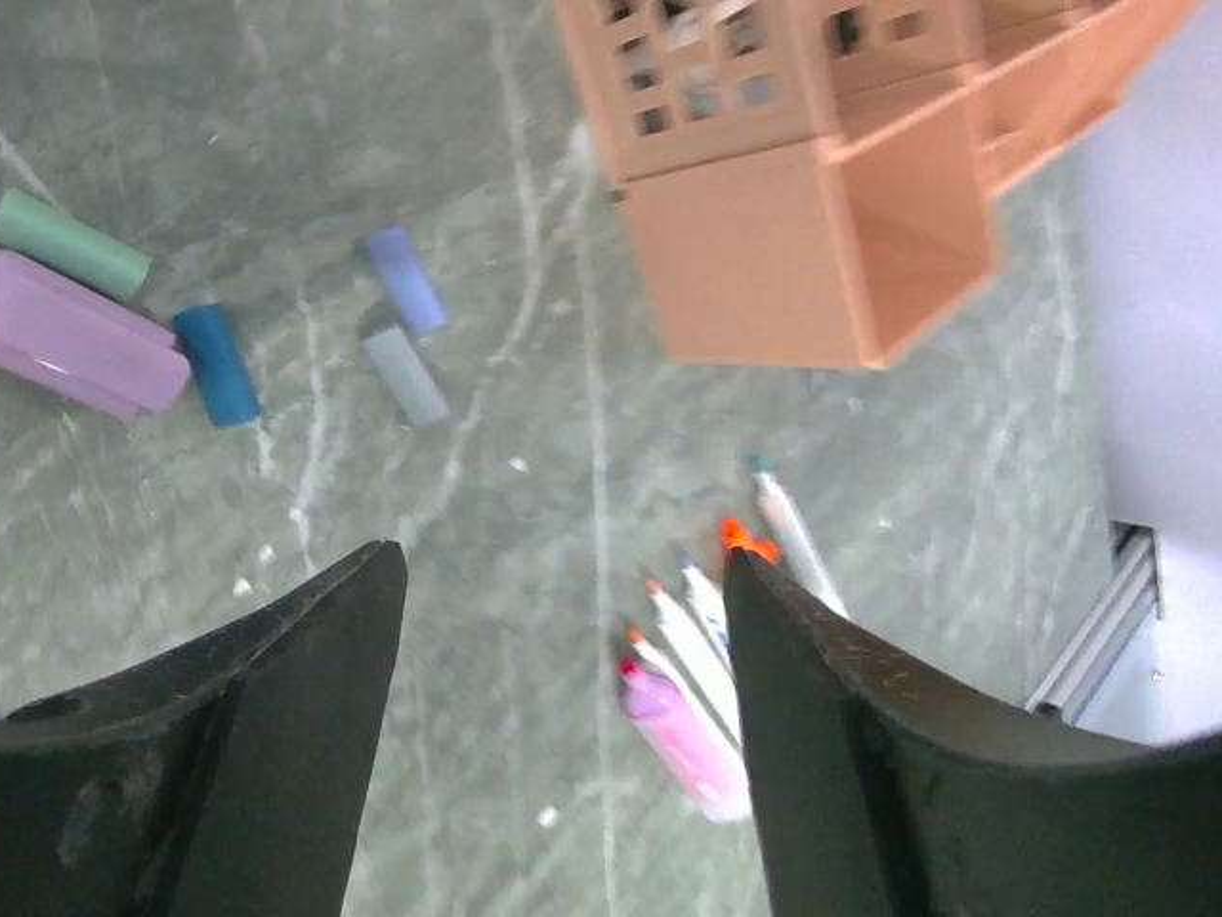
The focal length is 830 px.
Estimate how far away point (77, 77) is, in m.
0.186
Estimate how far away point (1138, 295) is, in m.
0.566
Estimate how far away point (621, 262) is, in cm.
29.2
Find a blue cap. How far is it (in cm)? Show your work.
Location: (203, 329)
Edge pixels: (195, 307), (239, 425)
Span in the image = √((239 − 195)² + (425 − 307)²) = 126 px
Actual span ≈ 3.1 cm
Distance = focal length × actual span / span in the image = 830 × 3.1 / 126 = 20.4 cm
